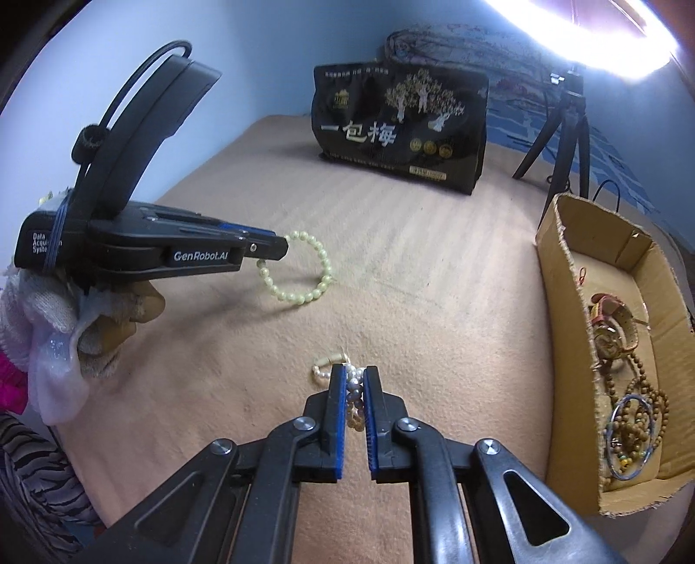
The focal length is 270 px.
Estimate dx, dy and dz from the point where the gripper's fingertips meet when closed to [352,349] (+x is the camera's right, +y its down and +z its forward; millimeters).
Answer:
(0, -3, 58)

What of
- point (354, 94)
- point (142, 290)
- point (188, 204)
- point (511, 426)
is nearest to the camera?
point (142, 290)

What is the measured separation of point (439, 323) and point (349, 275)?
86 mm

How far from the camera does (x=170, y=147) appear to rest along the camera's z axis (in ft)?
1.215

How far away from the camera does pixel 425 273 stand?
0.220 meters

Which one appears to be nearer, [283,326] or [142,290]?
[142,290]

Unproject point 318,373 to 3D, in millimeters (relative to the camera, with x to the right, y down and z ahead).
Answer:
(-22, 50, 180)

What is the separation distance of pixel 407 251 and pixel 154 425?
0.275 m

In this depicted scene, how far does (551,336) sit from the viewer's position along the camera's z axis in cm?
17.0

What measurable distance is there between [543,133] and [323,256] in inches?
12.55

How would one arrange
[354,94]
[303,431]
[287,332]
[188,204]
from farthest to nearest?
1. [188,204]
2. [354,94]
3. [287,332]
4. [303,431]

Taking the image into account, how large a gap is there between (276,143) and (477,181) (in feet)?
1.201

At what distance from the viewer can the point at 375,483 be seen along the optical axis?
0.440 feet

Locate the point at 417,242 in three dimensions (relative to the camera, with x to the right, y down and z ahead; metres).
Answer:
(0.064, -0.056, 0.242)

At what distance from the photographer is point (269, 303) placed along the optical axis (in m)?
0.220

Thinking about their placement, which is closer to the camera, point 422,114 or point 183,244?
point 183,244

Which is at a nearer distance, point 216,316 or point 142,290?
point 142,290

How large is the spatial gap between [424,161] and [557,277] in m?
0.205

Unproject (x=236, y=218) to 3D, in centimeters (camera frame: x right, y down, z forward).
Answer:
(-14.1, -10.3, 30.0)

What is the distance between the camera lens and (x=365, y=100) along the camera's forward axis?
271 millimetres

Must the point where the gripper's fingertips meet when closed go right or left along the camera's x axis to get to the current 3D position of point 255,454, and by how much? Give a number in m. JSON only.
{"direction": "left", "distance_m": 0.028}

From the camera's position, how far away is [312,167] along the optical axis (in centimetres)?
35.2

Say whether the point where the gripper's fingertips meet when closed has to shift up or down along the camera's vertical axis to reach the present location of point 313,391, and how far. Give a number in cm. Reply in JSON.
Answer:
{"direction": "down", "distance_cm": 2.4}

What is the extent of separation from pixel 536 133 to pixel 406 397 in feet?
2.464

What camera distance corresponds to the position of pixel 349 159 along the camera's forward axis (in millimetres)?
342

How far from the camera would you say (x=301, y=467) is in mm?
60

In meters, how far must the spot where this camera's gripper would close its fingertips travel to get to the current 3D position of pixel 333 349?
0.062
